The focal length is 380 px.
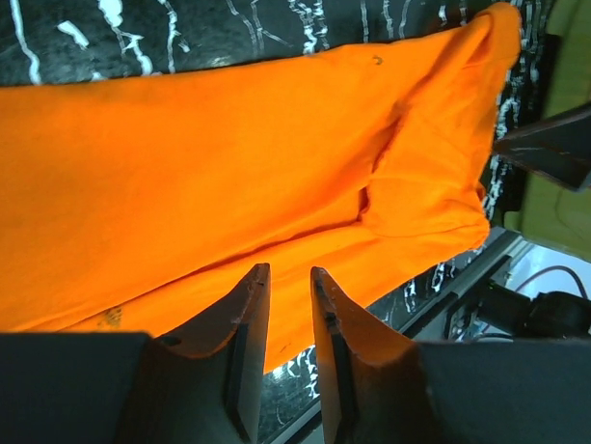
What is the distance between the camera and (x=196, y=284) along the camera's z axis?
21.8 centimetres

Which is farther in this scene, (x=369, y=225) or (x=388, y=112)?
(x=369, y=225)

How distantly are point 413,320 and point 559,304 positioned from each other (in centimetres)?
21.1

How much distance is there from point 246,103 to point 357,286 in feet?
0.636

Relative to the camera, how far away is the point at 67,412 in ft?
0.099

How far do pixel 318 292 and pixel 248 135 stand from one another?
0.402 feet

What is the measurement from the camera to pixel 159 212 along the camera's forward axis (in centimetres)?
19.0

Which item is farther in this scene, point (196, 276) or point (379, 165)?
point (379, 165)

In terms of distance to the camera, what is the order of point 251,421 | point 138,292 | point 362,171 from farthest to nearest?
point 362,171 → point 138,292 → point 251,421

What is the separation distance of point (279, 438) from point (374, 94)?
0.308 m

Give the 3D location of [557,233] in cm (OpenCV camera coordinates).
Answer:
(36.0, 1.5, 51.2)

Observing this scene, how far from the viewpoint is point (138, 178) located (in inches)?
6.96

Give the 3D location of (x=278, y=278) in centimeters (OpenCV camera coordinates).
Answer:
(-1.2, 4.0, 26.6)

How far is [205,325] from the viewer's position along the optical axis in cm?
8.3

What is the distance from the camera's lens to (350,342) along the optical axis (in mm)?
73

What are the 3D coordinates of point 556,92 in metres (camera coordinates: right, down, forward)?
(0.324, -0.161, 0.463)

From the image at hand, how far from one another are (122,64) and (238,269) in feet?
0.421

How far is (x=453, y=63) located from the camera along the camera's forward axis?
0.307m

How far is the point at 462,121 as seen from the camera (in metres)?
0.356

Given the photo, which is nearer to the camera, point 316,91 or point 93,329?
point 93,329

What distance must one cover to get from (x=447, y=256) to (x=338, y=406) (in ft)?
1.245

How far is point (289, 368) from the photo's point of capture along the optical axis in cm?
31.8

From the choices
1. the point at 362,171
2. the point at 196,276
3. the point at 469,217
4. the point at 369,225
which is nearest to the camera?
the point at 196,276
